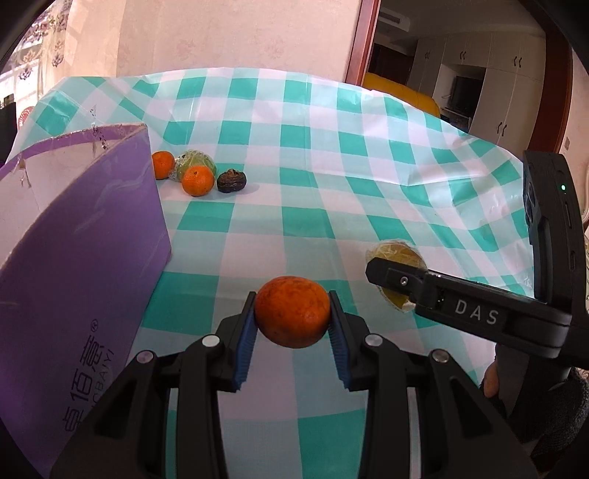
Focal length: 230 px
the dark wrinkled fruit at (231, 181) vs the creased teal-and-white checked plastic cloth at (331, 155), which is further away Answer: creased teal-and-white checked plastic cloth
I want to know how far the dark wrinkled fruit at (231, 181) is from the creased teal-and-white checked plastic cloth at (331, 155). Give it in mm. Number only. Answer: 211
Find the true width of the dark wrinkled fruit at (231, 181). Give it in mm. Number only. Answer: 40
